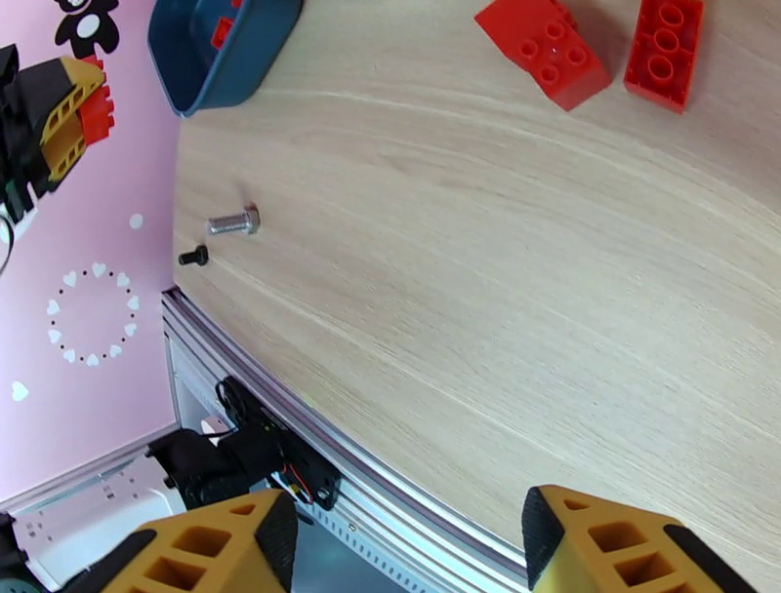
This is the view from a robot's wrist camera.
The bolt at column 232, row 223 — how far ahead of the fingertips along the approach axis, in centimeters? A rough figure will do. 28 centimeters.
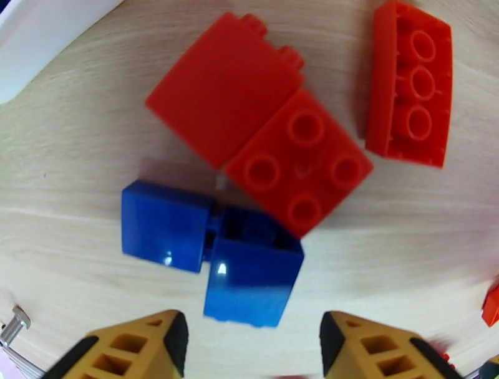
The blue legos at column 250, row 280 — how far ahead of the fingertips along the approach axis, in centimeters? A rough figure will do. 1 centimeter.
